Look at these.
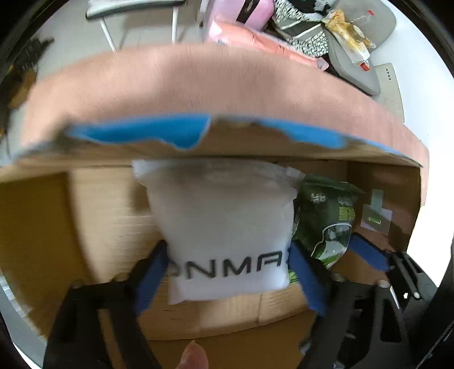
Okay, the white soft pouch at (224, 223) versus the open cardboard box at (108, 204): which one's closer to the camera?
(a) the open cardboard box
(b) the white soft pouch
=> (b)
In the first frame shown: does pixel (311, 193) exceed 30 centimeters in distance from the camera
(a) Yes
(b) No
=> (b)
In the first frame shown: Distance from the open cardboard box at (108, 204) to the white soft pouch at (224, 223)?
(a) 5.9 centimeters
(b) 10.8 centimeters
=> (b)
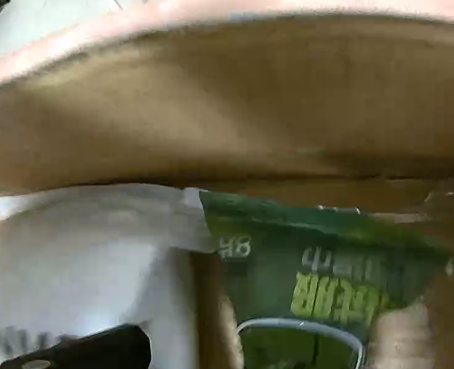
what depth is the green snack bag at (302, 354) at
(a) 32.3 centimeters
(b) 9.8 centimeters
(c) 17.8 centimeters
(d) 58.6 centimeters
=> (b)
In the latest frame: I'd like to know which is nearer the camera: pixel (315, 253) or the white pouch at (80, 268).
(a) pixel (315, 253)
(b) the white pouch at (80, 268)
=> (a)
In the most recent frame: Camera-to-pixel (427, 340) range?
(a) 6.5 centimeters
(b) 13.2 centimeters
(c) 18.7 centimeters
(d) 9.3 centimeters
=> (b)
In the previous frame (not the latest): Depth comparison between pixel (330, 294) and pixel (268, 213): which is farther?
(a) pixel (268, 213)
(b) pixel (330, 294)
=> (a)
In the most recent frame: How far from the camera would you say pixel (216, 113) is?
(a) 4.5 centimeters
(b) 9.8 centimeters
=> (b)
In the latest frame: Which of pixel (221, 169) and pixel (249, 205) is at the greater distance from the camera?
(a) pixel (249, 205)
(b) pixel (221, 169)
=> (b)
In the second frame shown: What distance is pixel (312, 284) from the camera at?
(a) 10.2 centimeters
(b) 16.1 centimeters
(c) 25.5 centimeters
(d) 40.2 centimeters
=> (a)
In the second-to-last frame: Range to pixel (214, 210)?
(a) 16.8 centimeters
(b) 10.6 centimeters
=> (b)
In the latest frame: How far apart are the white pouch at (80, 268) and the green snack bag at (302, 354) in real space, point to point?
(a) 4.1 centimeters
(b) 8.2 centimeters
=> (b)
